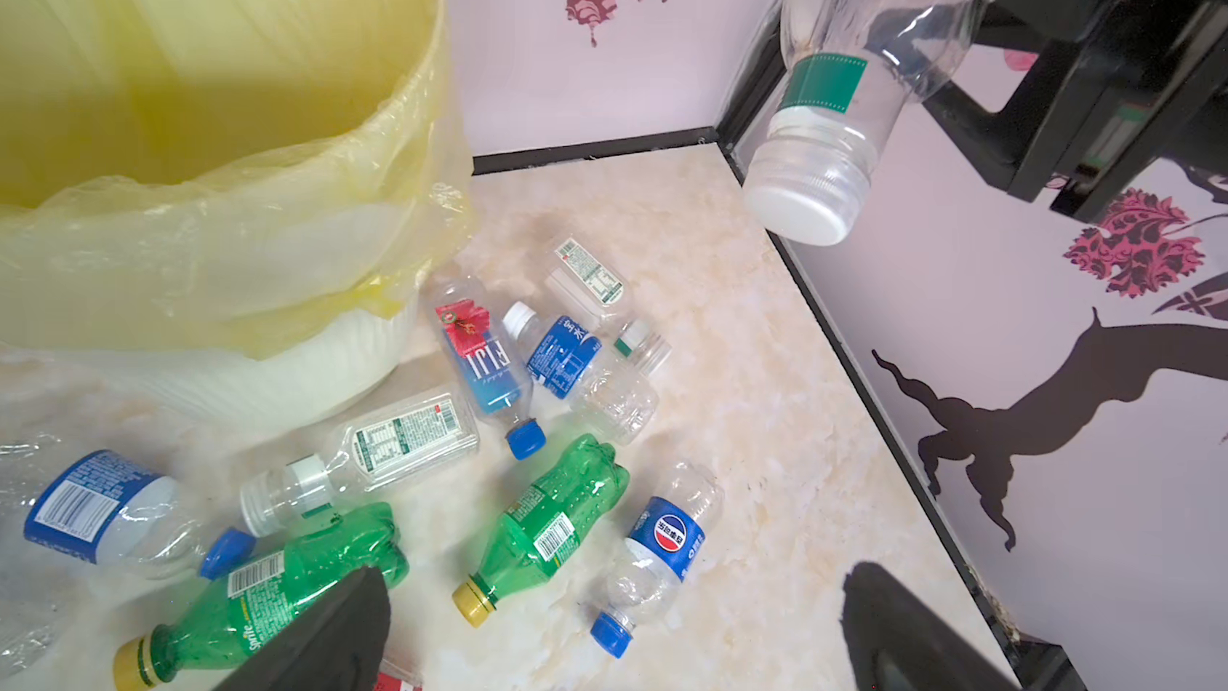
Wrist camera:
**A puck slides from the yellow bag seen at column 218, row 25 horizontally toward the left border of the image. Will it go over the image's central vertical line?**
No.

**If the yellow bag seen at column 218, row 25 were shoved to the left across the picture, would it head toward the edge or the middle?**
The edge.

